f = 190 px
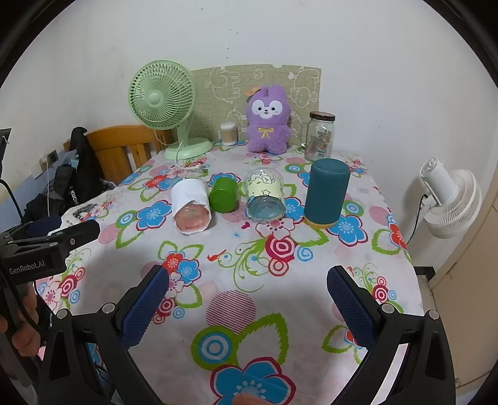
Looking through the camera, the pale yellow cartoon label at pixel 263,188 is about 11.7 in away.
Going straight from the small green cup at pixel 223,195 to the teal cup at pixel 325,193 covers 6.6 in.
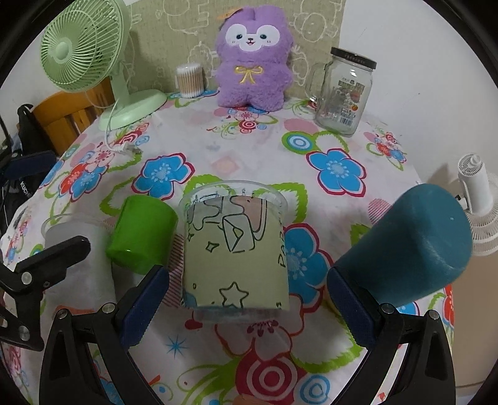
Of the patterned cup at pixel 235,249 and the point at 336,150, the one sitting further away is the point at 336,150.
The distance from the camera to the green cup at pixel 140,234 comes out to 4.5 in.
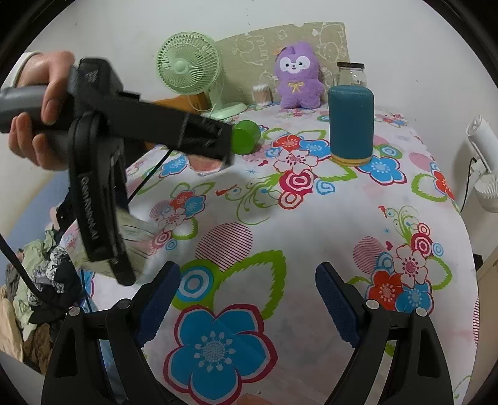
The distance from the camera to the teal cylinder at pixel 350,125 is 7.8 in.
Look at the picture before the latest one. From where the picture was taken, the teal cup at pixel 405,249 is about 2.3 in away.
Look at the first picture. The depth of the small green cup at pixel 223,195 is 12.8 in.
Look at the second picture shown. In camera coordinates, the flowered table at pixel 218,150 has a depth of 9.3 in.
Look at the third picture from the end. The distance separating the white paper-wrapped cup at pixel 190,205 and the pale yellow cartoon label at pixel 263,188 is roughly 4.6 in.
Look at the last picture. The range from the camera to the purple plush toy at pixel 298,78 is 16.6 in.
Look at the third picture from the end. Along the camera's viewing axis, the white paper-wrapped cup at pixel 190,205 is 11.0 in out.
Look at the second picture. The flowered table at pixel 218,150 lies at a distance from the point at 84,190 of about 8.0 in.
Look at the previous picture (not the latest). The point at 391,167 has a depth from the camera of 9.3 in.
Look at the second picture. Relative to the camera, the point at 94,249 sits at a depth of 4.0 in.
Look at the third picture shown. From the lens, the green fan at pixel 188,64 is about 15.7 in away.
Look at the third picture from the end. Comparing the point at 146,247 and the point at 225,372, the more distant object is the point at 146,247.
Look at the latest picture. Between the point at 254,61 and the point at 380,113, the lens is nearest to the point at 380,113.
